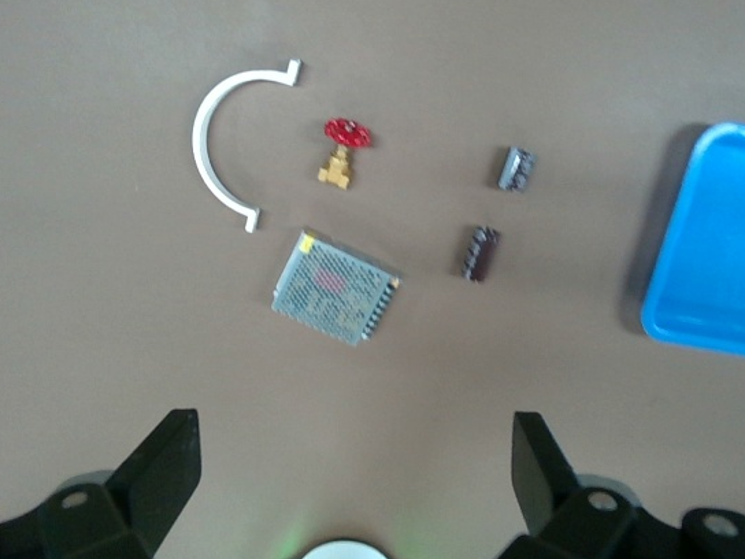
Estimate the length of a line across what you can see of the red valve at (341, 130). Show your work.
Physical span ≈ 5.0 cm
Edges: (325, 126), (370, 139)
Apparent span = sqrt((370 - 325)^2 + (139 - 126)^2) = 47 px
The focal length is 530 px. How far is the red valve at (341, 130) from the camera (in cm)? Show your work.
Distance from the camera = focal length * physical span / apparent span = 530 * 5.0 / 47 = 56.4 cm
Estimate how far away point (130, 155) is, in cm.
61.5
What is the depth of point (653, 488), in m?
0.729
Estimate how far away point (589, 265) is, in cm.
65.1
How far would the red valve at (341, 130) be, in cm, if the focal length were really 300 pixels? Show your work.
Distance from the camera = focal length * physical span / apparent span = 300 * 5.0 / 47 = 31.9 cm
